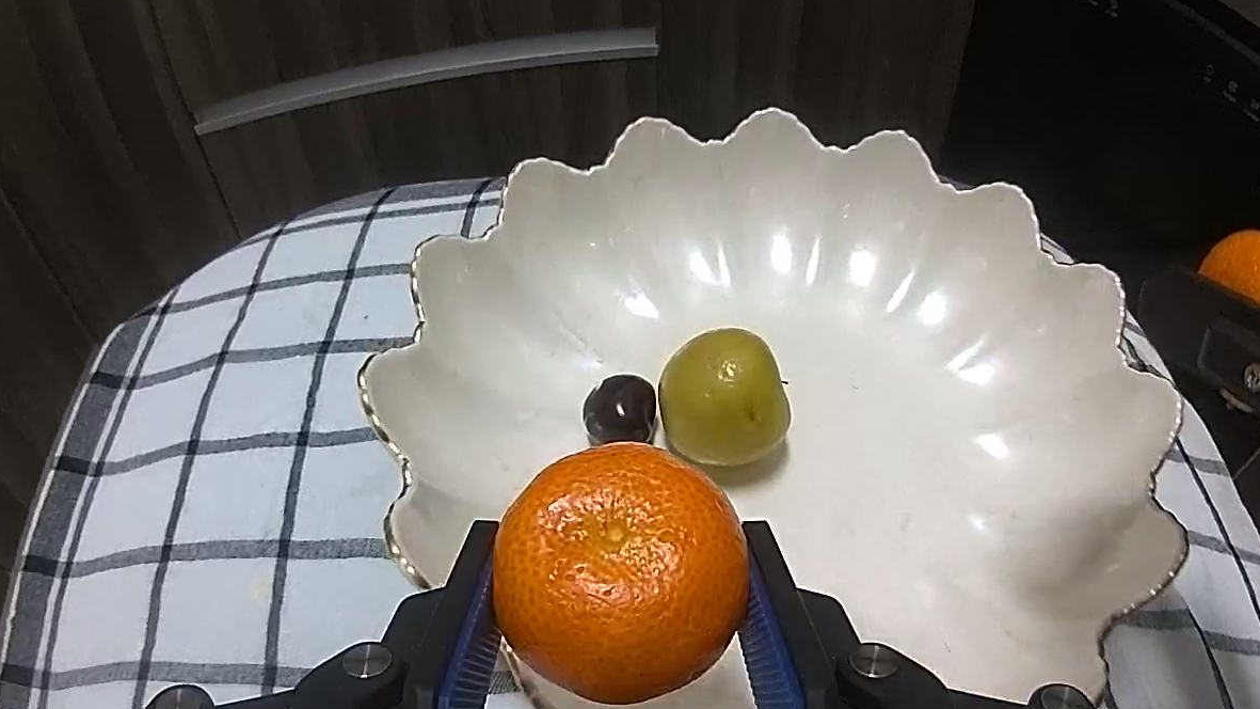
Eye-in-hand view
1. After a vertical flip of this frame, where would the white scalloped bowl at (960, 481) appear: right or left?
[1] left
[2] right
2
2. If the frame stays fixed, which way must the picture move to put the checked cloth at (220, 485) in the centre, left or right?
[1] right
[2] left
1
